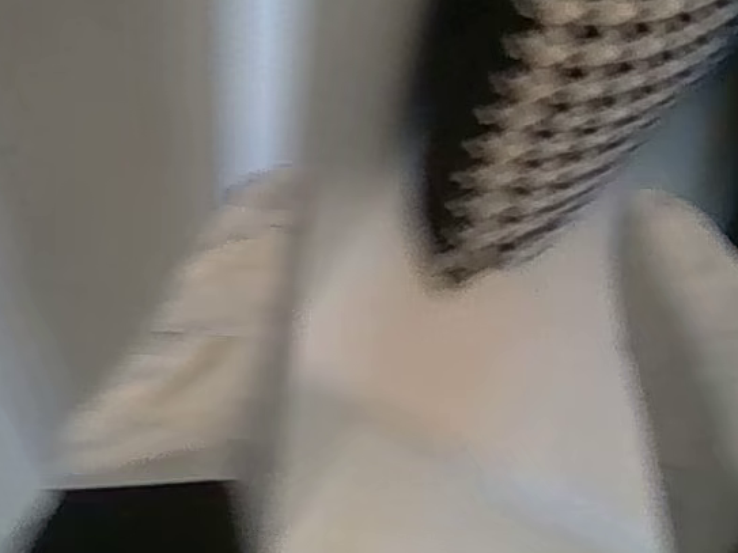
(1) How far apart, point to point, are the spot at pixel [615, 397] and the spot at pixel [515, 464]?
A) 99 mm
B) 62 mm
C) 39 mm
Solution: B
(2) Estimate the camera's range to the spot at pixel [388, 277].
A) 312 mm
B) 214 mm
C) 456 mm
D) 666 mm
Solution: C
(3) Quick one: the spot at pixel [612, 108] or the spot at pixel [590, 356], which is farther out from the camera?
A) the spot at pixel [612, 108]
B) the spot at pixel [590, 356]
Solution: B
